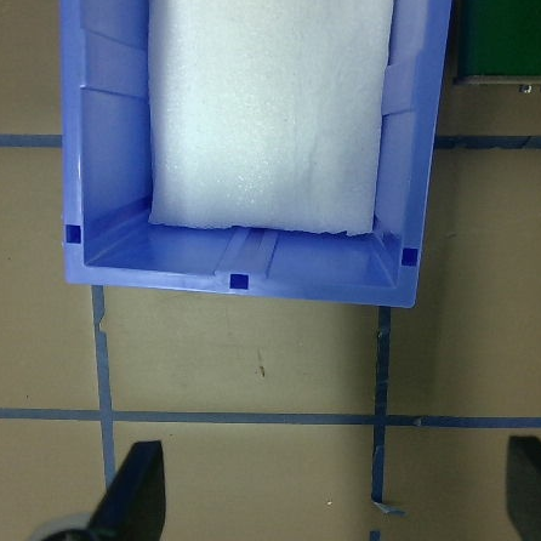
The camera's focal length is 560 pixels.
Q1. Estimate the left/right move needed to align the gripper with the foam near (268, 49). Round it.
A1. Left 3 cm

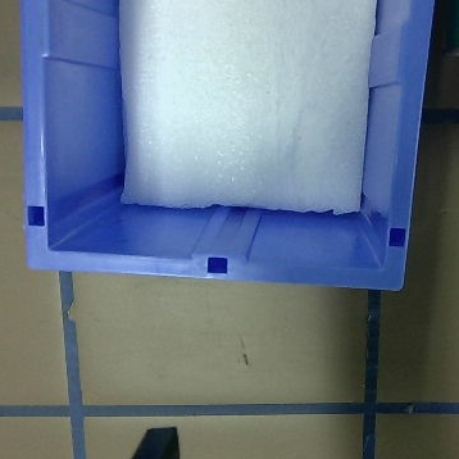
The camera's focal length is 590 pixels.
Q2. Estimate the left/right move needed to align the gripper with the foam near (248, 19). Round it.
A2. Left 5 cm

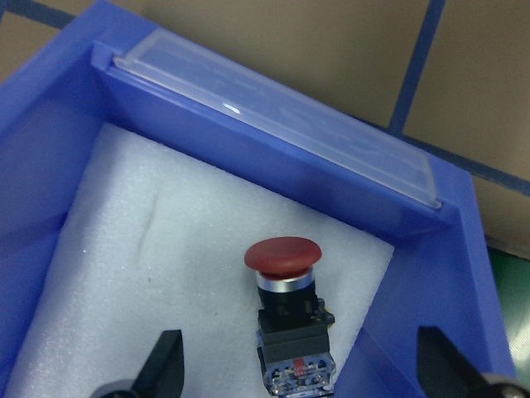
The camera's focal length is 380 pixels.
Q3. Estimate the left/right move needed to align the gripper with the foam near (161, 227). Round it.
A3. Left 7 cm

